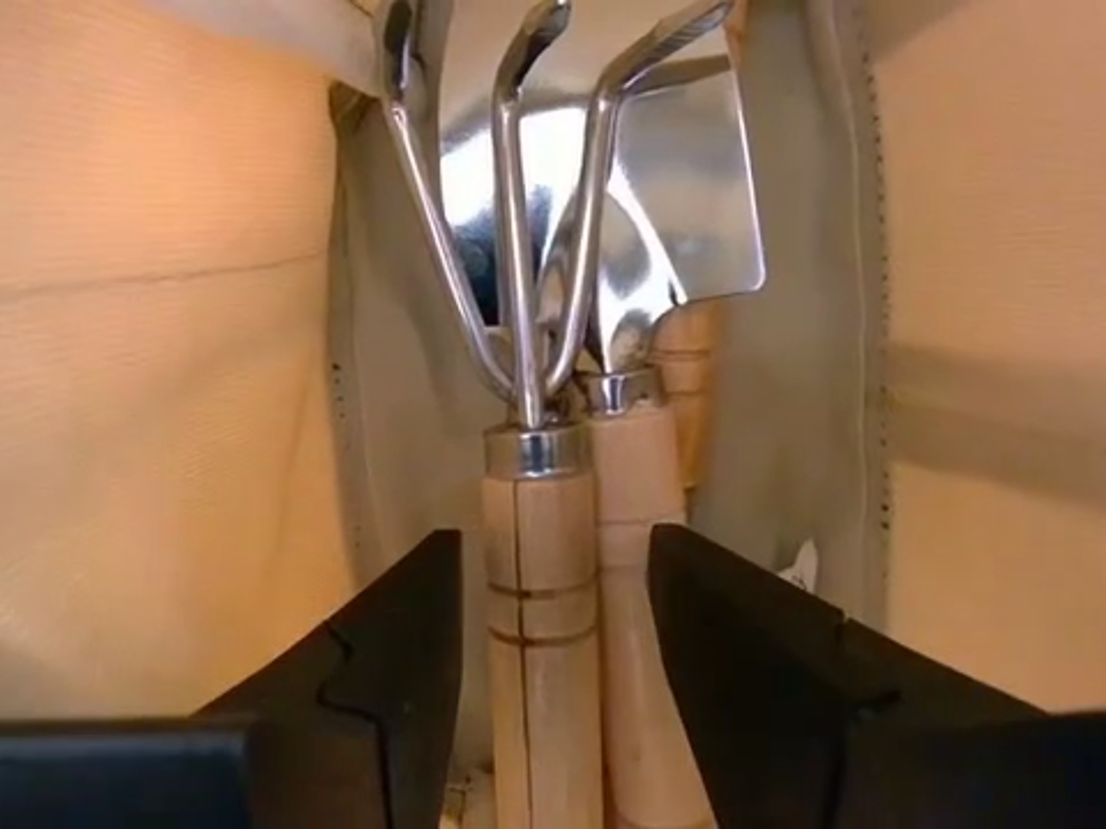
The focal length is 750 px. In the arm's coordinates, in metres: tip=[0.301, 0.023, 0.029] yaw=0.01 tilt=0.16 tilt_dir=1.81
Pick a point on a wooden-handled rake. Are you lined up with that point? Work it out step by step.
Wooden-handled rake: at (535, 461)
Going straight down, the gripper lands at: (549, 552)
Error right in the image ≈ -0.002 m
Error up in the image ≈ 0.016 m
Image right, in the arm's axes = (cos(yaw), sin(yaw)) = (cos(0.01), sin(0.01)) = (1.000, 0.010)
Image up, in the arm's axes = (-sin(yaw), cos(yaw)) = (-0.010, 1.000)
Move = error right × image right + error up × image up = -0.002 × (1.000, 0.010) + 0.016 × (-0.010, 1.000) = (-0.002, 0.016) m
New position = tip + move = (0.301, 0.023) + (-0.002, 0.016) = (0.299, 0.039) m
Distance to move = √((-0.002)² + 0.016²) = 0.016 m
Lined up (within 0.02 m)? 0.016 < 0.02, so yes
